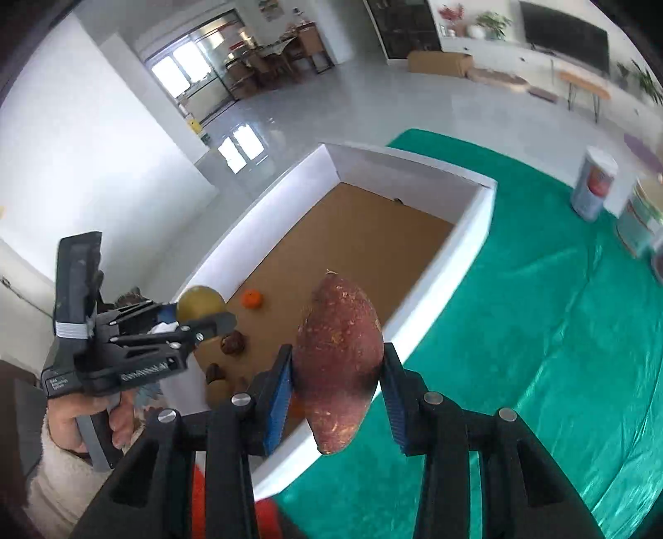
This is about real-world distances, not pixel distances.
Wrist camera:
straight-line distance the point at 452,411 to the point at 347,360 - 5 cm
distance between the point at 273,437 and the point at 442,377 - 21 cm
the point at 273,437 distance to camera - 7 cm
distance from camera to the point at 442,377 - 23 cm
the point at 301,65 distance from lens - 296 cm
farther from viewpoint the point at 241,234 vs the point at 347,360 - The point at 241,234
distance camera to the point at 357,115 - 148 cm
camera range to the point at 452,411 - 7 cm
